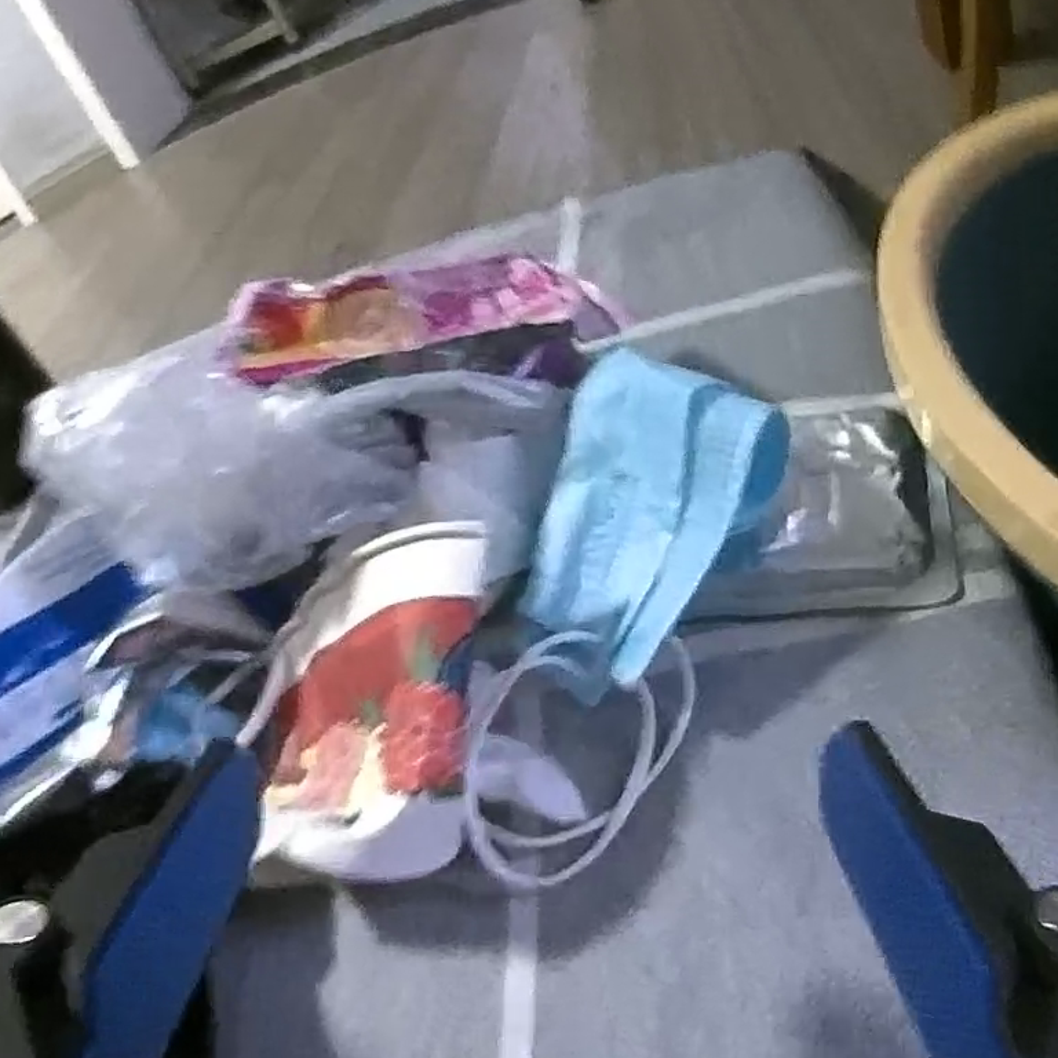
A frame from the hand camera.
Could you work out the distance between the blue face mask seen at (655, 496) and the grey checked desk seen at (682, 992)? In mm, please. 113 millimetres
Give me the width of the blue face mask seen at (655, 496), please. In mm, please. 54 millimetres
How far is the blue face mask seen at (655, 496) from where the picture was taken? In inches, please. 7.8 inches
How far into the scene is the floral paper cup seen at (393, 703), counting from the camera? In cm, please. 17.7 centimetres
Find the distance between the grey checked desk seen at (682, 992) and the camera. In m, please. 0.156 metres
